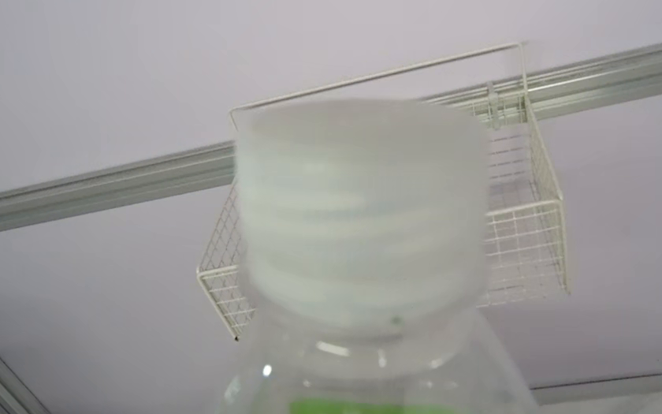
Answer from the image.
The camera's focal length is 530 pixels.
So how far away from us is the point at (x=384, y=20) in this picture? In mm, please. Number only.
444
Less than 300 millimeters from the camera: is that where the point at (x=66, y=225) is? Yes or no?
No.
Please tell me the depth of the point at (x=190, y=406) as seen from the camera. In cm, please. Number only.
79.5
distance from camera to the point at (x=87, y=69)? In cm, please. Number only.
50.8
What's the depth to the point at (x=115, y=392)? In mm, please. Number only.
797
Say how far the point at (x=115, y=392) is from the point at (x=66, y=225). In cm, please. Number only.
28.8
